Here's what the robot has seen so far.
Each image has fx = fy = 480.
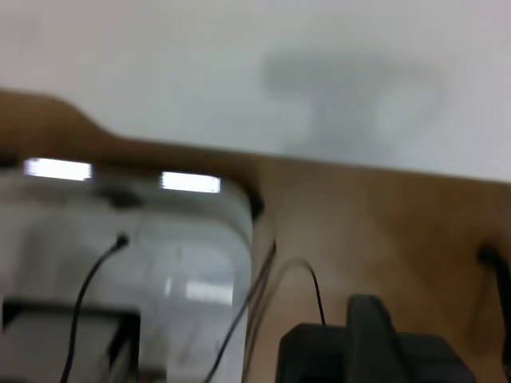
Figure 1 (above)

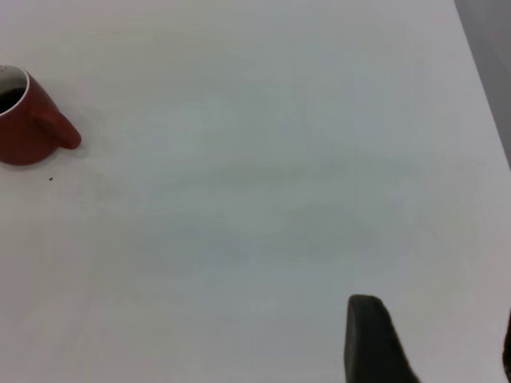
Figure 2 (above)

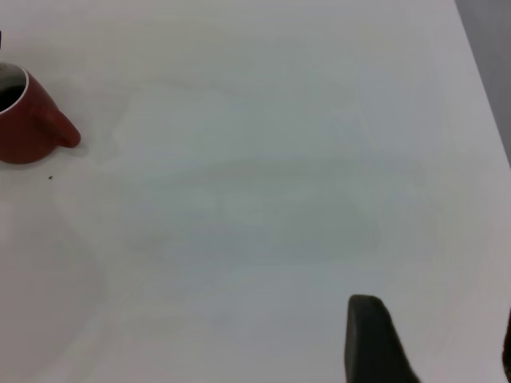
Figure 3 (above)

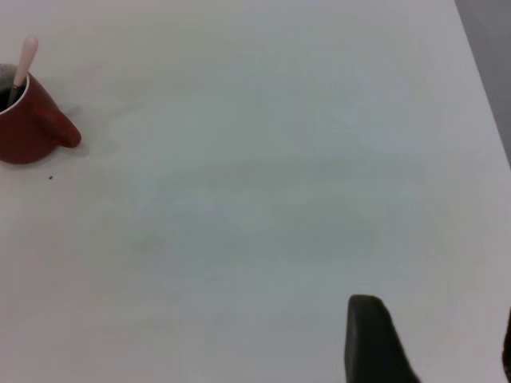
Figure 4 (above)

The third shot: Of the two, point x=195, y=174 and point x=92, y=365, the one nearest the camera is point x=92, y=365.
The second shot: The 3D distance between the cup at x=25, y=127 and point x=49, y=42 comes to 144 millimetres.
